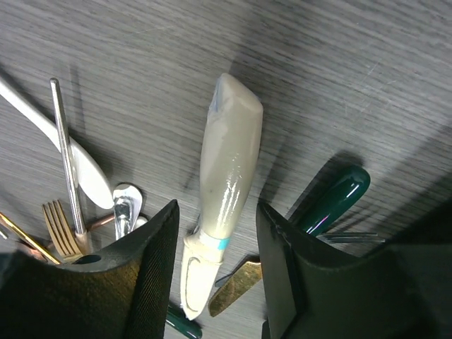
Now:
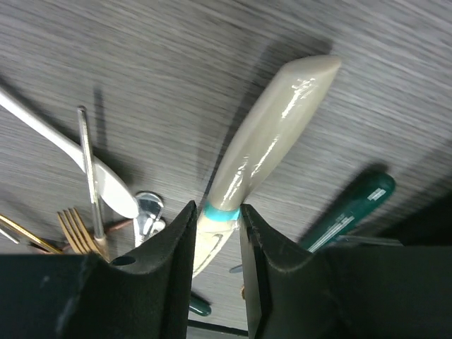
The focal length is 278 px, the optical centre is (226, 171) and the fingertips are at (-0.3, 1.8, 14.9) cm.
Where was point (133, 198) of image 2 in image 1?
[110, 189]
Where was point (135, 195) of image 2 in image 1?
[115, 187]
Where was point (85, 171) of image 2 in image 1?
[62, 154]
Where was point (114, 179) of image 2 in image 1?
[92, 165]
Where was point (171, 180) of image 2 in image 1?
[150, 170]
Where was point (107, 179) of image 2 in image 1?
[85, 166]
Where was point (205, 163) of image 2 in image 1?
[182, 151]
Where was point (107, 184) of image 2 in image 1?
[85, 171]
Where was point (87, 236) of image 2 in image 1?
[69, 233]
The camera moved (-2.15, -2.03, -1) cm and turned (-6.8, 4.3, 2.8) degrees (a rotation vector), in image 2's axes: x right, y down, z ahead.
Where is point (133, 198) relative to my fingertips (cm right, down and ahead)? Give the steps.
Match in image 1: (110, 189)
Lens distortion: small
Corrected for the turn = (110, 189) rotated by (6.8, -4.3, -2.8) degrees = (85, 162)
Disparity in x = 85 - 133 = -48 px
Pixels from centre = 85 - 226 = -141 px
Depth = (focal length · move right - pixels from centre · move ahead) / disparity = (278 · (-2.15) - (-141) · (-1)) / (-48) = (-597.7 - 141) / (-48) = -738.7 / (-48) = 15.4 cm
Right of the camera = (x - centre x) · depth / focal length = (133 - 226) · 15.4 / 278 = -5.2 cm
Down from the camera = (y - centre y) · depth / focal length = (198 - 171) · 15.4 / 278 = 1.5 cm
Offset = (right, down, depth) - fingertips = (-5.2, 1.5, 15.4) - (-0.3, 1.8, 14.9) = (-4.9, -0.3, 0.5) cm
Between the fingers? maybe
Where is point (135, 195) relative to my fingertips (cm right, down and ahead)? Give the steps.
Match in image 1: (115, 187)
Lens distortion: small
Corrected for the turn = (115, 187) rotated by (6.8, -4.3, -2.8) degrees = (90, 160)
Disparity in x = 90 - 135 = -45 px
Pixels from centre = 90 - 226 = -136 px
Depth = (focal length · move right - pixels from centre · move ahead) / disparity = (278 · (-2.15) - (-136) · (-1)) / (-45) = (-597.7 - 136) / (-45) = -733.7 / (-45) = 16.3 cm
Right of the camera = (x - centre x) · depth / focal length = (135 - 226) · 16.3 / 278 = -5.3 cm
Down from the camera = (y - centre y) · depth / focal length = (195 - 171) · 16.3 / 278 = 1.4 cm
Offset = (right, down, depth) - fingertips = (-5.3, 1.4, 16.3) - (-0.3, 1.8, 14.9) = (-5.0, -0.4, 1.4) cm
Between the fingers? no
